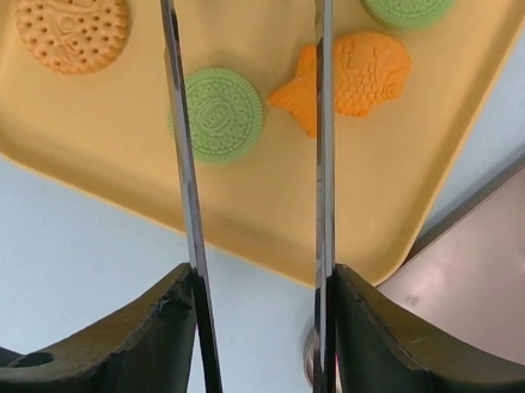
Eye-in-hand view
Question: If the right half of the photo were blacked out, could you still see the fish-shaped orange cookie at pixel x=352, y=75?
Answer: no

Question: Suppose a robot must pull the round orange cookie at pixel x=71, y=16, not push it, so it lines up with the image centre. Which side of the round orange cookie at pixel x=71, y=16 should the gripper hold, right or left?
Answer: right

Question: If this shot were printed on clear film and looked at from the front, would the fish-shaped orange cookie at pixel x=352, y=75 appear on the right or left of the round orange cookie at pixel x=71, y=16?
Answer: right

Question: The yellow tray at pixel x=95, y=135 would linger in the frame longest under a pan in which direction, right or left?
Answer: left

